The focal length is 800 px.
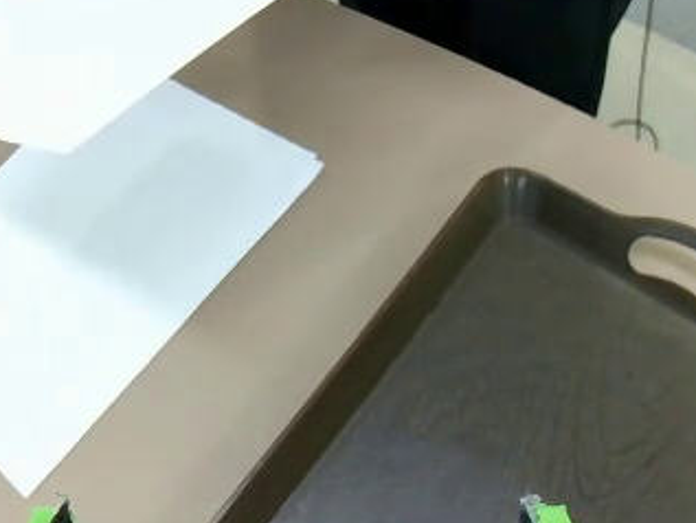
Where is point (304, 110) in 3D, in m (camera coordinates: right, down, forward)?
(-0.031, -0.110, 0.570)

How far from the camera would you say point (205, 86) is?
1.942 feet

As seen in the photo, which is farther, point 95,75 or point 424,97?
point 424,97

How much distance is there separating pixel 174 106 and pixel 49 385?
9.14 inches

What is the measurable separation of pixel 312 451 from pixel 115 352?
148 mm

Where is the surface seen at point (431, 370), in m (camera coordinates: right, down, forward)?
(0.049, 0.063, 0.458)

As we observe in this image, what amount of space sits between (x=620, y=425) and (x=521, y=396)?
60mm

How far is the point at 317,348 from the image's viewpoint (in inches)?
18.81

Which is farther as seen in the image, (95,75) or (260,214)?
(260,214)

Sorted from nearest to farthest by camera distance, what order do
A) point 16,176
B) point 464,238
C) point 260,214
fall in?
point 464,238 → point 260,214 → point 16,176

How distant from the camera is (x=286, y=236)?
0.52 m

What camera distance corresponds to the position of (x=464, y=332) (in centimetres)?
46.8

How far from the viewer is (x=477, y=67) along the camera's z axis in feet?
1.89

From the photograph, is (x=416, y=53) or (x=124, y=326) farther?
(x=416, y=53)

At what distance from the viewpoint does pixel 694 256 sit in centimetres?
47.7

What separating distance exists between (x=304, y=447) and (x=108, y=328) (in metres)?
0.16

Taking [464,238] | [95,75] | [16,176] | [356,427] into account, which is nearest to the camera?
[95,75]

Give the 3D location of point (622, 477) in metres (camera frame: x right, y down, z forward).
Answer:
(0.155, 0.120, 0.415)

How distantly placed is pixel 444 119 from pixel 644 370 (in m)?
0.22

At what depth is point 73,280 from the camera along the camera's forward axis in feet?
1.70

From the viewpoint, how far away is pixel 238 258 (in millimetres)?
514

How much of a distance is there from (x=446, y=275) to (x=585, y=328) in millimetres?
90

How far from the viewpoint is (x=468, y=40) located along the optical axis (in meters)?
0.81
